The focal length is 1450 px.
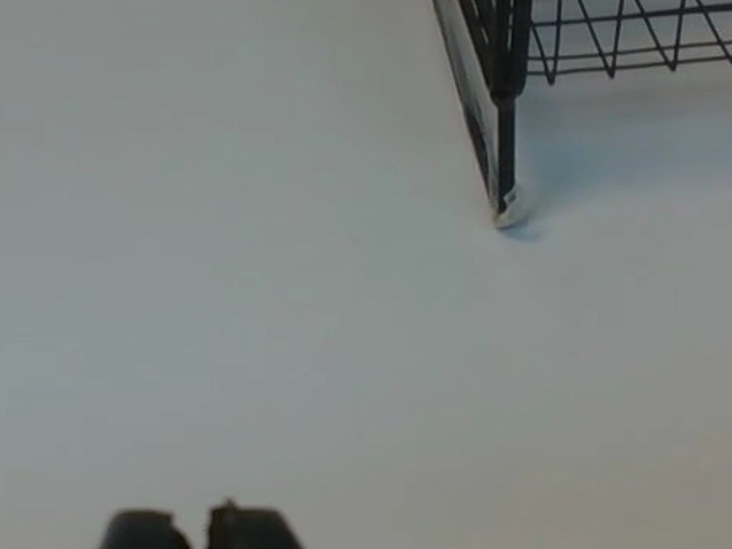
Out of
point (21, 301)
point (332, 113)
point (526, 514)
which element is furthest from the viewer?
point (332, 113)

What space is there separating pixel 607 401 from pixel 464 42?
0.113m

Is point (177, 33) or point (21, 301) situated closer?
point (21, 301)

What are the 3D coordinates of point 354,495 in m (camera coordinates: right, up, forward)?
(-0.002, -0.046, 0.304)

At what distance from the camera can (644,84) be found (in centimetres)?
40.6

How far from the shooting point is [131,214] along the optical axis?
1.208ft

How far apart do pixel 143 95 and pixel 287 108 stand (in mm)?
42

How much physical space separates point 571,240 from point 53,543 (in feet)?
0.477

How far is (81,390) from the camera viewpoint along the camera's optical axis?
1.067 ft

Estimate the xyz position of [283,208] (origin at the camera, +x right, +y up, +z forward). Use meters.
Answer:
(-0.021, 0.017, 0.370)

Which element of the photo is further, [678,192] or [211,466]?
[678,192]

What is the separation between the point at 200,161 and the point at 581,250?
10.1 cm

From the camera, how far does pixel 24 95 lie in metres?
0.407

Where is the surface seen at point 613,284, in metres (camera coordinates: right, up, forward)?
(0.057, -0.002, 0.350)

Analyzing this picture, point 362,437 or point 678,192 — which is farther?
point 678,192

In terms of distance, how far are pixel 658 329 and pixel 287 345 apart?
0.272 feet

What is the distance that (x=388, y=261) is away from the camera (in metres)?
0.356

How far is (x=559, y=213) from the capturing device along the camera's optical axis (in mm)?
368

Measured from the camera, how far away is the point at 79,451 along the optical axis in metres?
0.312

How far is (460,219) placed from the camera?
1.201ft

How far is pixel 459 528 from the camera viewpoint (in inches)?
11.74

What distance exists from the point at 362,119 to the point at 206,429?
11.5 centimetres

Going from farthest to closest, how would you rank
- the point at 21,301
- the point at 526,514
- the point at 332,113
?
the point at 332,113, the point at 21,301, the point at 526,514
